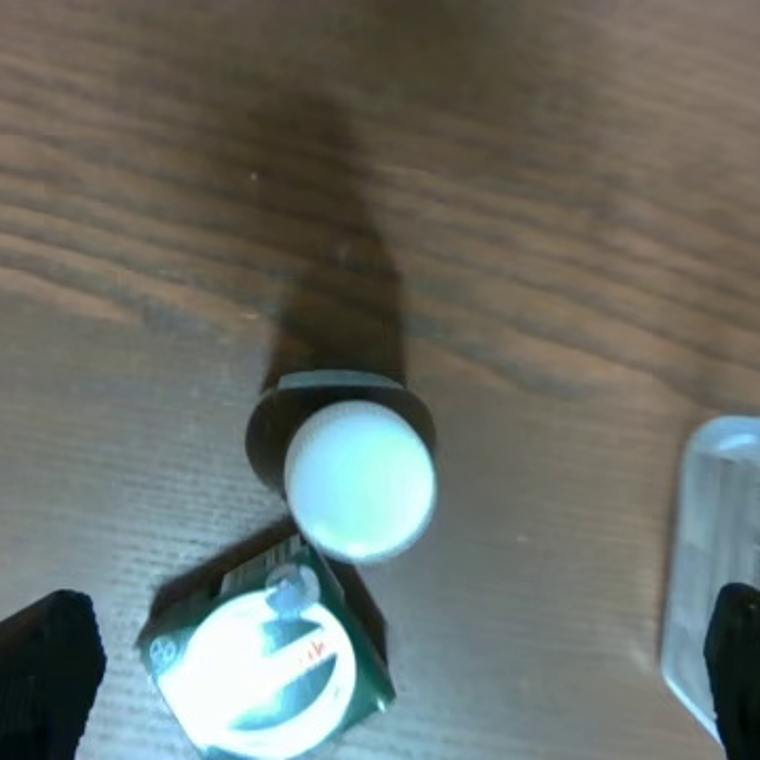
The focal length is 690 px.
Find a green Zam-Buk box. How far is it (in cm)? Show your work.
Position in the image: (267, 666)
Opposite edges: (176, 716), (355, 612)
Size in pixels = √((355 − 176)² + (716 − 612)²) = 207 px
Physical size ≈ 6.6 cm
Depth = focal length × physical size / size in pixels = 690 × 6.6 / 207 = 22.0 cm
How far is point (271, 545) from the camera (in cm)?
24.6
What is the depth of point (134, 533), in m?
0.239
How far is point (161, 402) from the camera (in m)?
0.237
